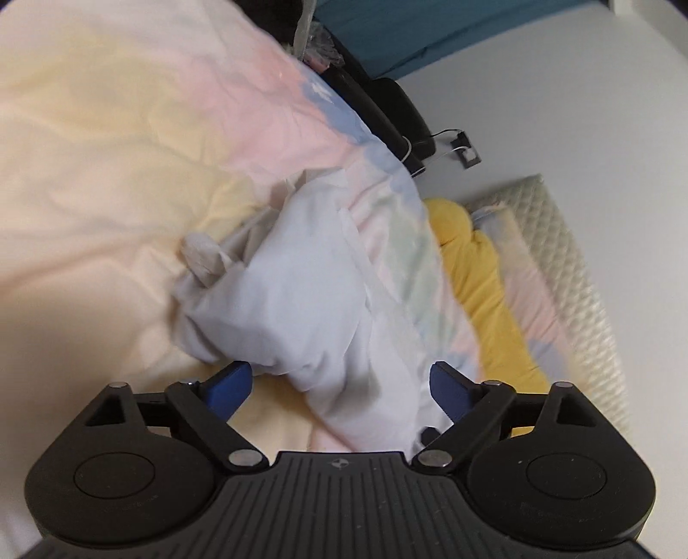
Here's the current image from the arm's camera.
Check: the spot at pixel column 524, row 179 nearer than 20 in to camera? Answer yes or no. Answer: No.
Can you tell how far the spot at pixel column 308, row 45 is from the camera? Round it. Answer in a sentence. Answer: I'd estimate 41 in.
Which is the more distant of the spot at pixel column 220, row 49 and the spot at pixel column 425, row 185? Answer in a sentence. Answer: It would be the spot at pixel column 425, row 185.
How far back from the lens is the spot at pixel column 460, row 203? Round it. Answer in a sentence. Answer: I'd estimate 50 in.
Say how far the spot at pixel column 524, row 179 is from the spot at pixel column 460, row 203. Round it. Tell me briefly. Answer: Close to 12 in.
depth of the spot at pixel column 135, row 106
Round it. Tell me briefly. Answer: Approximately 5 in.
